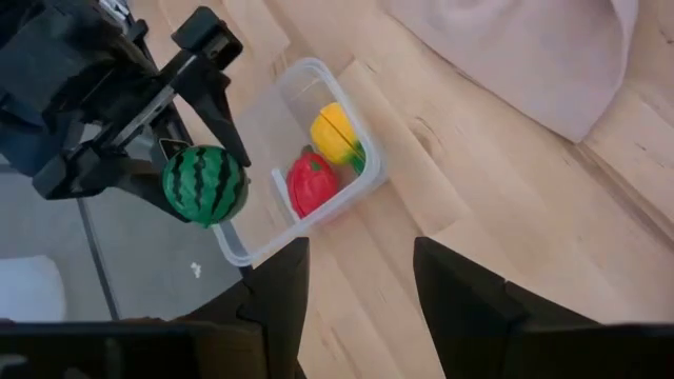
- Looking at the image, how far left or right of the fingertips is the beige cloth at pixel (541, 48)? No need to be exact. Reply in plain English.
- 15 centimeters to the right to line up with the beige cloth at pixel (541, 48).
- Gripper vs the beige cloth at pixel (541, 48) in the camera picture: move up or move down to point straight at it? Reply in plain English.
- Move the hand up.
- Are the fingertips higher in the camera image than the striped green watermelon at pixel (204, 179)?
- No.
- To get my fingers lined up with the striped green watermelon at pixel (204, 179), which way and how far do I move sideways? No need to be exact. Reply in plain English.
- 10 centimeters to the left, approximately.
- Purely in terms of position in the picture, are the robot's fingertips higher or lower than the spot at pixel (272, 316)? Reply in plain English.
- In the picture, the robot's fingertips appear higher than the spot at pixel (272, 316).
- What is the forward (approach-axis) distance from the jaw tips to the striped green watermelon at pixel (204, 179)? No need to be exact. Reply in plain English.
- That'd be 13 centimeters.
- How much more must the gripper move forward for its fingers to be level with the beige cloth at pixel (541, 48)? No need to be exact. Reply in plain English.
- 19 centimeters from the fingertips.
